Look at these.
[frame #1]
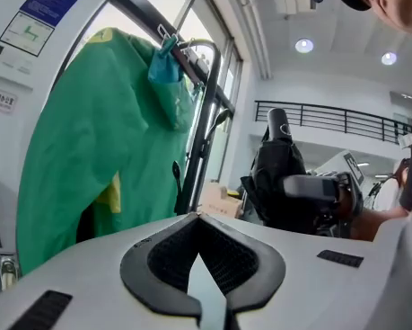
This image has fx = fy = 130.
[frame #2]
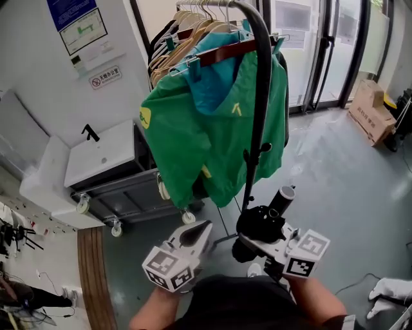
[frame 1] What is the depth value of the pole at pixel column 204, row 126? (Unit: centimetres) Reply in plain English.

The image puts the pole at pixel column 204, row 126 at a depth of 28.4 centimetres.

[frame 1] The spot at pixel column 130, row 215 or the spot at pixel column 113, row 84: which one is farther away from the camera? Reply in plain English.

Of the spot at pixel column 130, row 215 and the spot at pixel column 113, row 84, the more distant from the viewpoint is the spot at pixel column 130, row 215.

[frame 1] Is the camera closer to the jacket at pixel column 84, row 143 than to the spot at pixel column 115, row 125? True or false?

true

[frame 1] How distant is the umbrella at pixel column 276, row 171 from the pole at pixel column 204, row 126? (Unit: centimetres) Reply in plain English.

distance from the pole at pixel column 204, row 126 to the umbrella at pixel column 276, row 171 is roughly 18.5 centimetres

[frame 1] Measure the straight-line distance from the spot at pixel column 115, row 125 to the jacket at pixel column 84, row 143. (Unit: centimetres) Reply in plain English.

A straight line from the spot at pixel column 115, row 125 to the jacket at pixel column 84, row 143 would be 5.2 centimetres long.

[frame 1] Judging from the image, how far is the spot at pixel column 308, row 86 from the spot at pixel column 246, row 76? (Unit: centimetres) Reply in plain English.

The vector from the spot at pixel column 308, row 86 to the spot at pixel column 246, row 76 has a length of 217.2 centimetres.

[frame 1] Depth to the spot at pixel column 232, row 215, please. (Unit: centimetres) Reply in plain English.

From the look of it, the spot at pixel column 232, row 215 is 251.5 centimetres from the camera.

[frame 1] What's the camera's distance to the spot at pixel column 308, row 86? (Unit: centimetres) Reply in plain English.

Seen from the camera, the spot at pixel column 308, row 86 lies at a depth of 345.0 centimetres.

